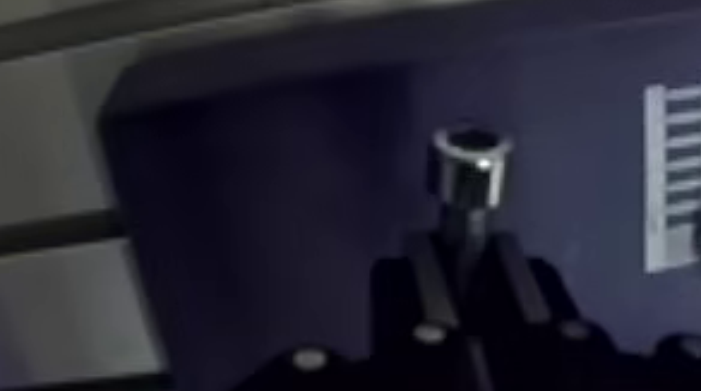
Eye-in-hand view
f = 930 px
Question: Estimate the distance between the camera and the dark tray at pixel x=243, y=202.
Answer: The dark tray at pixel x=243, y=202 lies at roughly 0.212m from the camera.

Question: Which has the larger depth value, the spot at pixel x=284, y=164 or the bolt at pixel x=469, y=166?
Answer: Checking the spot at pixel x=284, y=164 against the bolt at pixel x=469, y=166, the farther from the camera turns out to be the spot at pixel x=284, y=164.

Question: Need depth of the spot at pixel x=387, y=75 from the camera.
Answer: The distance between the lens and the spot at pixel x=387, y=75 is 0.200m.

